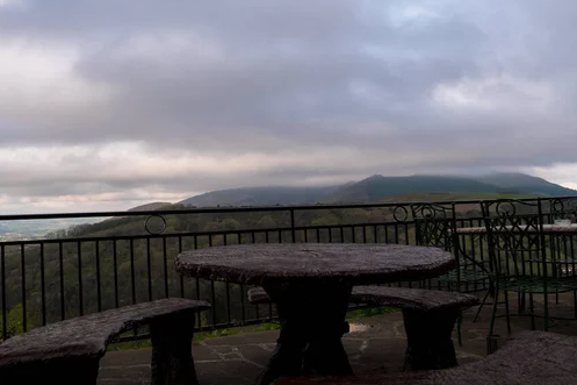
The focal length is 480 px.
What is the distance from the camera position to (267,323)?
5.03 metres

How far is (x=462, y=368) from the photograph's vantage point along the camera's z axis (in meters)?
1.60

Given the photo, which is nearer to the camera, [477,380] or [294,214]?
[477,380]

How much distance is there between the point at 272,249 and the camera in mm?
2852

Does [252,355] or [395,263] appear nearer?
[395,263]

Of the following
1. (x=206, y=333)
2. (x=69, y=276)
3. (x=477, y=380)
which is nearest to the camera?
(x=477, y=380)

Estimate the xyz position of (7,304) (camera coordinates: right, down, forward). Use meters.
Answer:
(-2.29, 0.91, 3.81)

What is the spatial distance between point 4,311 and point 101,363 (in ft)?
2.98

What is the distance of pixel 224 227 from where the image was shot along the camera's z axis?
477 centimetres

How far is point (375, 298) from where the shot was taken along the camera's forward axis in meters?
3.13

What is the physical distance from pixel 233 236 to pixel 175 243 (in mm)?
603

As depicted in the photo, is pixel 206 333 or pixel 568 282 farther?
pixel 206 333

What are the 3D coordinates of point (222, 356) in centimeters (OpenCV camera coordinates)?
(-52, 130, 373)

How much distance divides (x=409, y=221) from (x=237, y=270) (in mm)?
3536

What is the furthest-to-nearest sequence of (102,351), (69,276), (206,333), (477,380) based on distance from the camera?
1. (69,276)
2. (206,333)
3. (102,351)
4. (477,380)

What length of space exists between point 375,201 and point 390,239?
3.31ft

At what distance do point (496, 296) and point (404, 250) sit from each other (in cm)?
141

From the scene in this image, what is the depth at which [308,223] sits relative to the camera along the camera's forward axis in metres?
4.92

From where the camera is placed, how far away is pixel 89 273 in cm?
855

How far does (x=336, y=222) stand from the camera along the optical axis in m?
5.13

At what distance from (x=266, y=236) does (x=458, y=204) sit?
6.60ft

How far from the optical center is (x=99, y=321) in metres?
2.54

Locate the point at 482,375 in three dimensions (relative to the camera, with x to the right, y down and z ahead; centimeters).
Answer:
(62, 58, 152)
